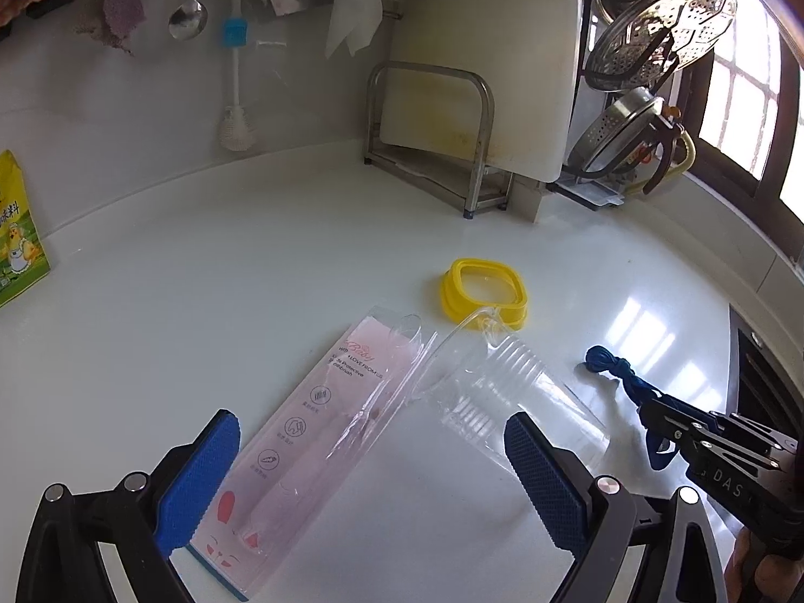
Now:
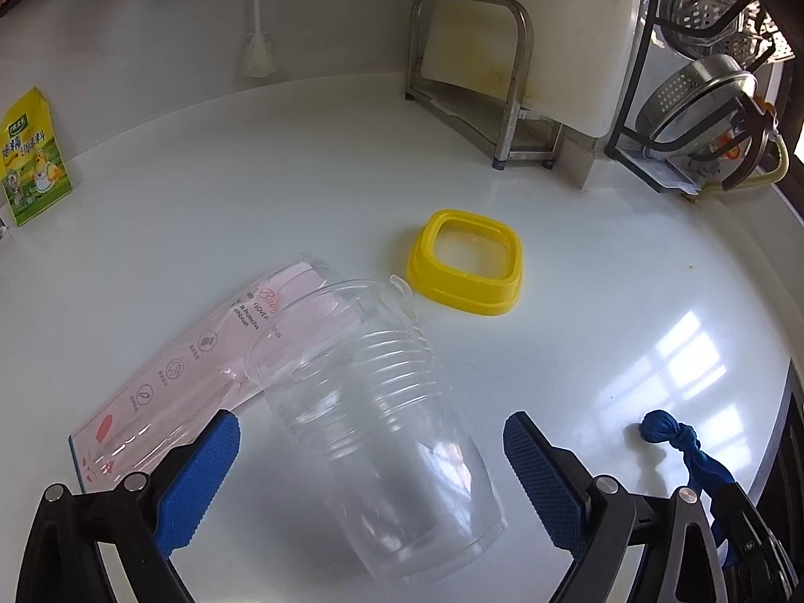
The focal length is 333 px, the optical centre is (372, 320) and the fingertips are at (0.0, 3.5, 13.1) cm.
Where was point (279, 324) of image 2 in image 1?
[378, 370]
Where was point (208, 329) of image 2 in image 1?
[316, 385]
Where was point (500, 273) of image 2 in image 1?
[512, 299]
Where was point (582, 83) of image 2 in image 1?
[536, 141]
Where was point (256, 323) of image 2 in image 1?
[359, 372]
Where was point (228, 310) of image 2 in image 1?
[328, 365]
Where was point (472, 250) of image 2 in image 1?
[487, 287]
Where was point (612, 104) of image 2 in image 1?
[561, 154]
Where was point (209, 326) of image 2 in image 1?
[316, 382]
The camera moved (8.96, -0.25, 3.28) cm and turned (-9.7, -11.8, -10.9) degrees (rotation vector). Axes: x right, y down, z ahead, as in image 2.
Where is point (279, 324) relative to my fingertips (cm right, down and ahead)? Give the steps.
Same point in image 1: (378, 370)
Lens distortion: small
Corrected for the turn = (378, 370) rotated by (9.7, 11.8, 10.9) degrees = (443, 321)
Disparity in x = 443 - 279 = 164 px
Pixels from centre = 443 - 372 = 71 px
Depth = (focal length × move right - pixels from centre × move ahead) / disparity = (333 × 8.96 - 71 × 3.28) / 164 = (2983.68 - 232.88) / 164 = 2750.8 / 164 = 16.8 cm
Right of the camera = (x - centre x) × depth / focal length = (279 - 372) × 16.8 / 333 = -4.7 cm
Down from the camera = (y - centre y) × depth / focal length = (324 - 320) × 16.8 / 333 = 0.2 cm
From the fingertips = (right, down, depth) - fingertips = (-4.7, 0.2, 16.8) - (0.0, 3.5, 13.1) = (-4.7, -3.3, 3.7) cm
If I closed now, would that point be between the fingertips? no
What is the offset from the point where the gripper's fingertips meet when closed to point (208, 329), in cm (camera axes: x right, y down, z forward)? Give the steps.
Same point in image 1: (316, 385)
Lens distortion: too large to triangulate
Estimated depth ≈ 16.1 cm
Right of the camera ≈ -8.7 cm
Down from the camera ≈ 0.5 cm
From the fingertips = (right, down, depth) - fingertips = (-8.7, 0.5, 16.1) - (0.0, 3.5, 13.1) = (-8.7, -3.0, 3.0) cm
If I closed now, would that point be between the fingertips? no
